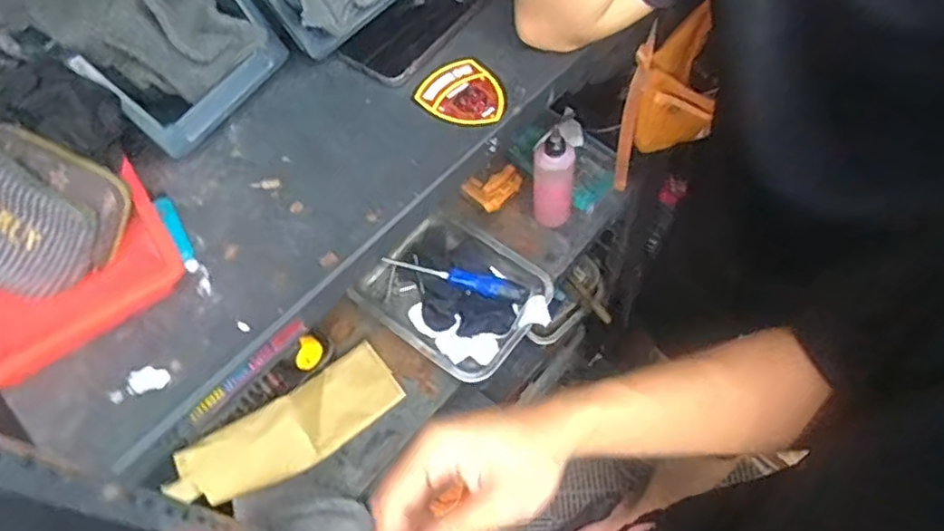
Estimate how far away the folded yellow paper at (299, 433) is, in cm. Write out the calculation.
Edge pixels: (170, 497), (389, 367)
Physical size across the view ~ 31.4 cm
Size in pixels = sqrt((389 - 170)**2 + (497 - 367)**2) = 255 px
Focal length ~ 650 px
Distance from the camera = focal length * physical size / size in pixels = 650 * 31.4 / 255 = 80.0 cm
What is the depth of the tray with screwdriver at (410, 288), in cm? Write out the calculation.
Edge pixels: (391, 250), (518, 345)
Physical size across the view ~ 21.5 cm
Size in pixels = sqrt((518 - 391)**2 + (345 - 250)**2) = 159 px
Distance from the camera = focal length * physical size / size in pixels = 650 * 21.5 / 159 = 87.9 cm
